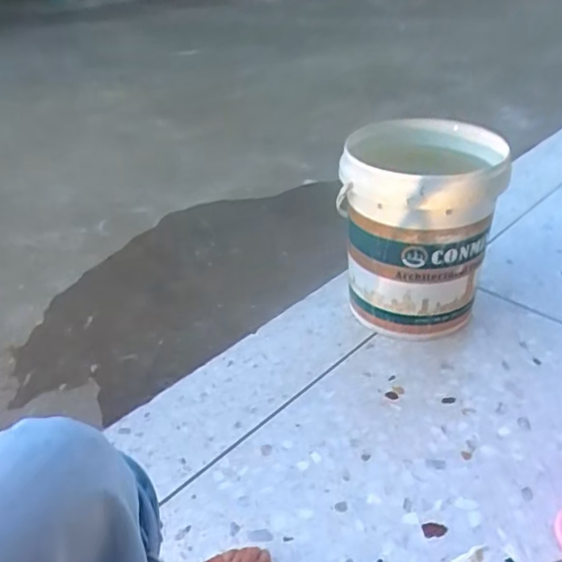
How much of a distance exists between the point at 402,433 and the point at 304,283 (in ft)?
1.99

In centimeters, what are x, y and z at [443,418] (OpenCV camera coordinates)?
(28.3, 23.9, 96.8)

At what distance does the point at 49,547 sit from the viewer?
0.32 m

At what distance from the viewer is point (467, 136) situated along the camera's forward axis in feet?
3.58

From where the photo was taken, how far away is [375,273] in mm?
1100

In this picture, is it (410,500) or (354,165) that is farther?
(354,165)

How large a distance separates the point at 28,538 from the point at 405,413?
0.77 m

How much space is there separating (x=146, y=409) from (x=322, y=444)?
1.078 ft

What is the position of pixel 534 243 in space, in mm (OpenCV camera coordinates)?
(644, -96, 1419)

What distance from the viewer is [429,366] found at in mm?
1071

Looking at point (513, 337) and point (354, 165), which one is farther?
point (513, 337)

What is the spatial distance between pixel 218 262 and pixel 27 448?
3.941ft

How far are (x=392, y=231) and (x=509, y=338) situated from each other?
35.4 cm

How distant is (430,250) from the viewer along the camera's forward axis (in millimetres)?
1009

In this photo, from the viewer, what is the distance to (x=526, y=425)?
952 millimetres

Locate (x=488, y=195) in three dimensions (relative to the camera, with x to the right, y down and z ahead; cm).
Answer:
(36.3, -14.9, 97.4)

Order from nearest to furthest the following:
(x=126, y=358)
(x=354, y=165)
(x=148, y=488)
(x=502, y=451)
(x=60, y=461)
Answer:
(x=60, y=461)
(x=148, y=488)
(x=502, y=451)
(x=354, y=165)
(x=126, y=358)

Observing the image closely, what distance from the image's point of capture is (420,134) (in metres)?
1.08

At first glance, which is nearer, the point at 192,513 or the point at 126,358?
the point at 192,513

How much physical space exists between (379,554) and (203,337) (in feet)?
2.11

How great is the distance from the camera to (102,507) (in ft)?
1.15

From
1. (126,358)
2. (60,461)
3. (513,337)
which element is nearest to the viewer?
(60,461)

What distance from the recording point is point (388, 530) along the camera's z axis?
0.81m
